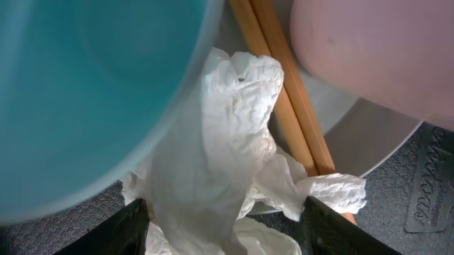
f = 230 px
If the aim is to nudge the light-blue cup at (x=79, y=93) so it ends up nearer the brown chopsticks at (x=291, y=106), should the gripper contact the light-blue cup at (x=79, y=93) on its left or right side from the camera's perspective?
left
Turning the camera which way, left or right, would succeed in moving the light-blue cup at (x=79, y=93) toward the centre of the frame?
left
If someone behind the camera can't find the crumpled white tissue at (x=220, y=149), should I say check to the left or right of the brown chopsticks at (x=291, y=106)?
left
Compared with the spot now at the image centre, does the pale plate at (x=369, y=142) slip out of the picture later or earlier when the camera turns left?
earlier
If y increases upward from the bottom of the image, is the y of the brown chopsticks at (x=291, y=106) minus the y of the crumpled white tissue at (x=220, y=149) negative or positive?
positive
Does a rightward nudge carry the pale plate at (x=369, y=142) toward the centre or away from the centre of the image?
away from the centre
